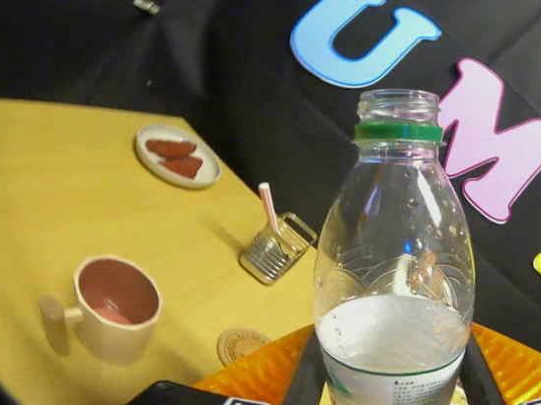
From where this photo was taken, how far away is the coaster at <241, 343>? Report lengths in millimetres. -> Its depth is about 361 mm.
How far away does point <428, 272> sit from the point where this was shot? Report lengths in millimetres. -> About 91 mm.
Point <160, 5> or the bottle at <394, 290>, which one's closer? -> The bottle at <394, 290> is nearer.
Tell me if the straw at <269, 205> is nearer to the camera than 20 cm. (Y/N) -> N
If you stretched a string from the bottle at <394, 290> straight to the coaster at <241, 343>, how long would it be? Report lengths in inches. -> ~12.7 in
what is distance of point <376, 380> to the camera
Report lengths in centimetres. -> Its depth is about 9.5 cm.
